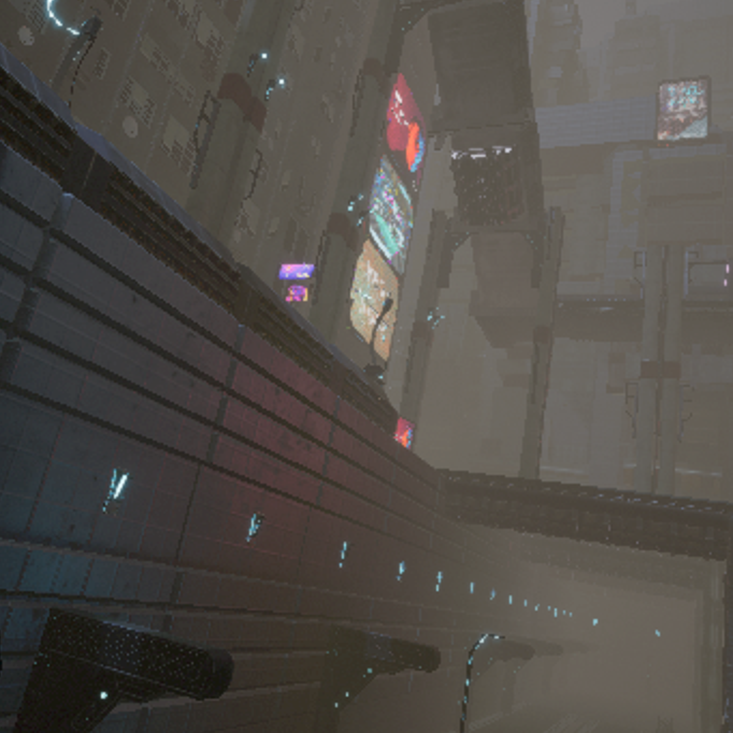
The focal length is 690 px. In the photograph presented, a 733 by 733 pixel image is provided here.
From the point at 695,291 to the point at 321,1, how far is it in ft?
99.2

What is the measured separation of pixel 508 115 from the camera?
126ft

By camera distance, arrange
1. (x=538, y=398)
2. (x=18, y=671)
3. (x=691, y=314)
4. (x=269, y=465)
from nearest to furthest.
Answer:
(x=18, y=671) → (x=269, y=465) → (x=538, y=398) → (x=691, y=314)

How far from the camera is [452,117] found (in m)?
39.7

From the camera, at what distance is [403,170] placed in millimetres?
53821

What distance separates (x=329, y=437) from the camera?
22101 mm

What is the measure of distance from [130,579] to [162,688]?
3.60 metres

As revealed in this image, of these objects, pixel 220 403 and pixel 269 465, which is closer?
pixel 220 403

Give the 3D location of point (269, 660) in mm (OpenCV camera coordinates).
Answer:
(-2697, 8152, 19221)

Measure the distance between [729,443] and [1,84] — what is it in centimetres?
5376

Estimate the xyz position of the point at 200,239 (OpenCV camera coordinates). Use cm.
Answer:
(-402, -308, 1651)

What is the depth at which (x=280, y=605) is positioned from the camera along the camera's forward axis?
64.3 ft

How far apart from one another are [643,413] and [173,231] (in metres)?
33.8

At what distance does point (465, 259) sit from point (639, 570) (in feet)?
137

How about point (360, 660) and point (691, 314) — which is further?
point (691, 314)

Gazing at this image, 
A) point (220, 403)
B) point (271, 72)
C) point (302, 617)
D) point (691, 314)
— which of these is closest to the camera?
point (220, 403)

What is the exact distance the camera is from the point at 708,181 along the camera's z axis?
59.2m

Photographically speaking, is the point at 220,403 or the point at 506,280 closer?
the point at 220,403

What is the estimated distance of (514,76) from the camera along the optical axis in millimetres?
37115

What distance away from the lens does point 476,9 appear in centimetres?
3568

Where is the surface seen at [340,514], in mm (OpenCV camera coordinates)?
(-873, 4911, 22970)

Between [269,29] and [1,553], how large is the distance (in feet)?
71.8

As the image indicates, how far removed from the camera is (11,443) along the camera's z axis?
11519 millimetres
